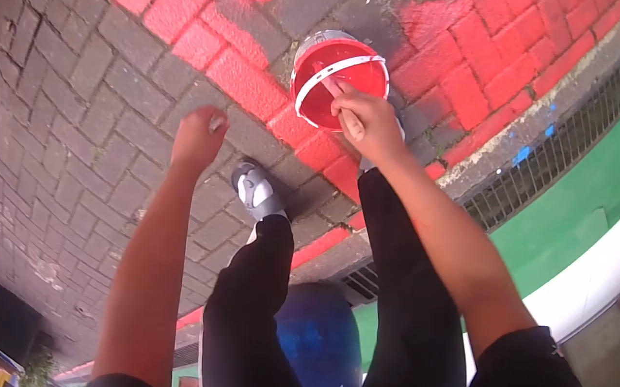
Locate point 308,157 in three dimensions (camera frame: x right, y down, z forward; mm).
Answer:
(-4, -99, 831)

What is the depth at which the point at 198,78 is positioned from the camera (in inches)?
25.76

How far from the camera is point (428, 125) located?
77.8 centimetres

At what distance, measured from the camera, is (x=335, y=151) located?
822 mm

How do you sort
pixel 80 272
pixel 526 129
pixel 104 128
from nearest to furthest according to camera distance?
1. pixel 104 128
2. pixel 526 129
3. pixel 80 272

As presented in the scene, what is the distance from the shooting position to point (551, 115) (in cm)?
75.5

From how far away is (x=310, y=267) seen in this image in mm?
1140

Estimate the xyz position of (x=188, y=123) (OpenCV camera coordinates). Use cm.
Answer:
(-18.8, -10.7, 42.7)

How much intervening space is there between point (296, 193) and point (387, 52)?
484mm

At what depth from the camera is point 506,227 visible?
1.08 metres

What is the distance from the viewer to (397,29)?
60.4 cm

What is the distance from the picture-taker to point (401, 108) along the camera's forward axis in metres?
0.74

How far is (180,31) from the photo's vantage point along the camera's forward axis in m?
0.56

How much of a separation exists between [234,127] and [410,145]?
1.607 feet

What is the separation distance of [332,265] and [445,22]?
0.92 metres

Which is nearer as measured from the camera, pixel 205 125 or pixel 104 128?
pixel 205 125

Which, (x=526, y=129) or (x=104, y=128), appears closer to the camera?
(x=104, y=128)

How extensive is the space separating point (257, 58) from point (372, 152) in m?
0.39

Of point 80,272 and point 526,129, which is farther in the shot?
point 80,272

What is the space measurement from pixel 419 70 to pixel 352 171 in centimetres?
34.9

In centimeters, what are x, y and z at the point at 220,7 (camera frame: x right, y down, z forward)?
(-19.4, -40.2, 53.7)

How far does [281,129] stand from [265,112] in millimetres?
63

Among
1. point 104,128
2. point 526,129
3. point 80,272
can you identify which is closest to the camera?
point 104,128
